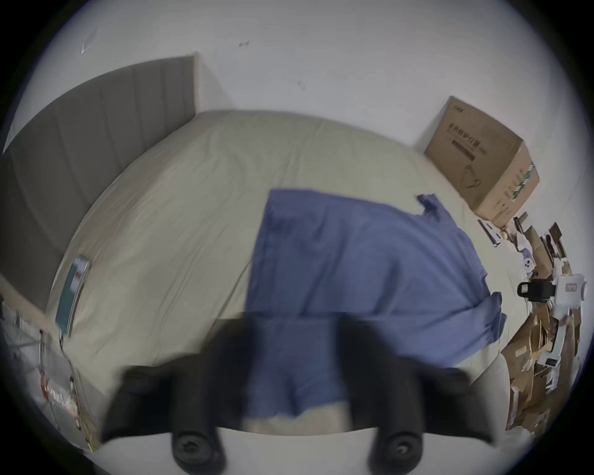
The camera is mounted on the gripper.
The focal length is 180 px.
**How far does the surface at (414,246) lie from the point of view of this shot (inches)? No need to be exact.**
10 inches

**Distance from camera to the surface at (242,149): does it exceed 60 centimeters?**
No

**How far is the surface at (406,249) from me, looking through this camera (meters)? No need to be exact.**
0.25 meters

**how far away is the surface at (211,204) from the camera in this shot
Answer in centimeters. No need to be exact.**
31 centimeters

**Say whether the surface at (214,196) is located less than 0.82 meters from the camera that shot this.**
Yes

